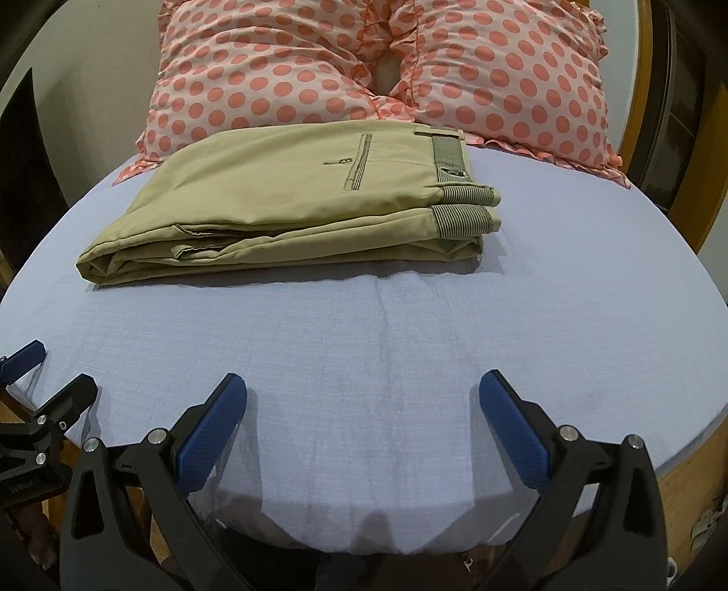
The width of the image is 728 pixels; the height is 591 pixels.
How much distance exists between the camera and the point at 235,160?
240 mm

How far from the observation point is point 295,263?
157 mm

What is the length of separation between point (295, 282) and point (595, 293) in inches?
7.81

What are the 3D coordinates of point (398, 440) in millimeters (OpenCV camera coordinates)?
(14, 55, 96)

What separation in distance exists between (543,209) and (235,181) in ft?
0.918

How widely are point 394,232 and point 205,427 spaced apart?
0.388ft

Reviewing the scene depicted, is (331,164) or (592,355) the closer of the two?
(592,355)

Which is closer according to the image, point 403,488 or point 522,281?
point 403,488

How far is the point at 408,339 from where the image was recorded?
0.127 m

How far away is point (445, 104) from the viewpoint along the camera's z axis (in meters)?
0.309

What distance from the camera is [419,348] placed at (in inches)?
4.86

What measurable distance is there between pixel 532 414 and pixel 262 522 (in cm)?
10.2

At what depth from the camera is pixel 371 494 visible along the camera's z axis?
0.268ft

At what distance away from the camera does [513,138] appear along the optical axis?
0.322m

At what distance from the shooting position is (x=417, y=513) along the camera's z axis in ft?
0.249

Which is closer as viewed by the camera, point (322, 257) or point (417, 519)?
point (417, 519)

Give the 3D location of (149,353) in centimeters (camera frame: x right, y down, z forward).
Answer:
(-11.6, 3.2, 11.7)
